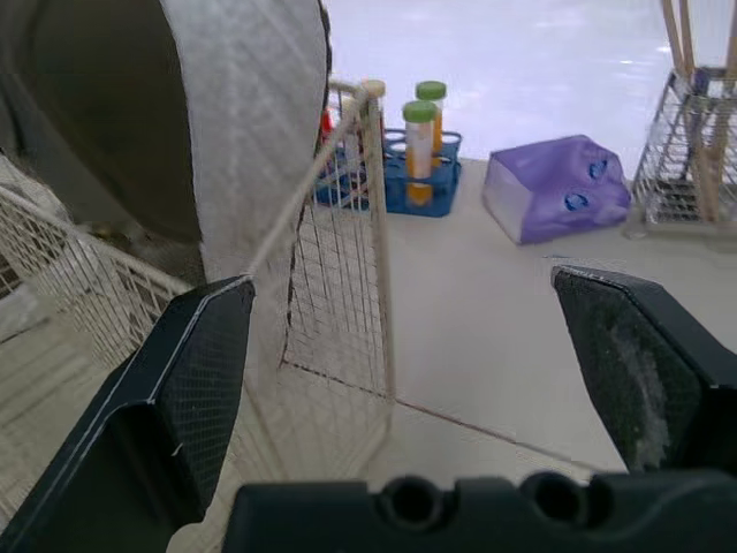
- distance from camera to the spot at [441, 90]: 49.8 centimetres
- range to the spot at [227, 280]: 10.0 centimetres
- the spot at [210, 455] depth (from camera): 7.3 centimetres
